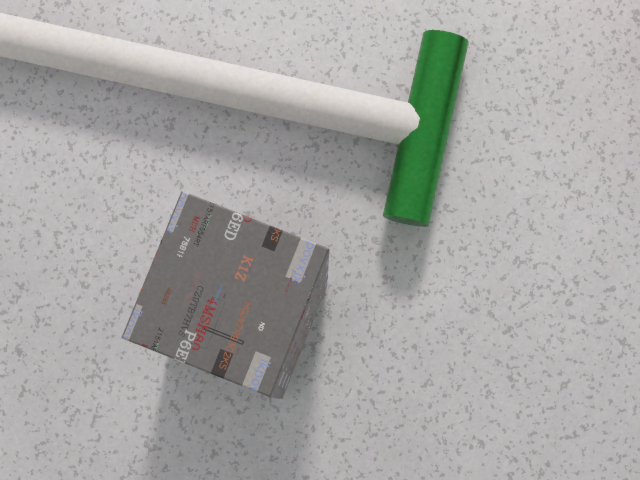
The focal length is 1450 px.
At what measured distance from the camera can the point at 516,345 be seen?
2.727 ft

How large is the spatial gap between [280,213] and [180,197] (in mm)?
203

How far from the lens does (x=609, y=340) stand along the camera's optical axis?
83.1 centimetres

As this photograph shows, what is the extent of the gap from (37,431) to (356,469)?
183 mm

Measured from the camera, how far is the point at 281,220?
2.754 feet

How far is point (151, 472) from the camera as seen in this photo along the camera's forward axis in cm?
82.3

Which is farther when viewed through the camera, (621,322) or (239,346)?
(621,322)

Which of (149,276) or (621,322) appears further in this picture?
(621,322)

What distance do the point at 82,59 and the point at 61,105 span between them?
36 mm

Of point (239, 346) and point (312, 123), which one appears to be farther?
point (312, 123)

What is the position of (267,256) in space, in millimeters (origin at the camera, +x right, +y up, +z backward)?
(-23, -7, -638)

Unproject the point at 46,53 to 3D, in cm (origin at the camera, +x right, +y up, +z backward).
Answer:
(-15.6, 10.7, -82.7)

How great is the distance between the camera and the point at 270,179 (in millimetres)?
842

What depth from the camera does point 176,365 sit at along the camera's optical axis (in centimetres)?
83.0

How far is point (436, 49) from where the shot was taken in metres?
0.82

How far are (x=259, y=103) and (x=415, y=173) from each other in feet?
0.32

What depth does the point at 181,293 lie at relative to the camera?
2.086ft

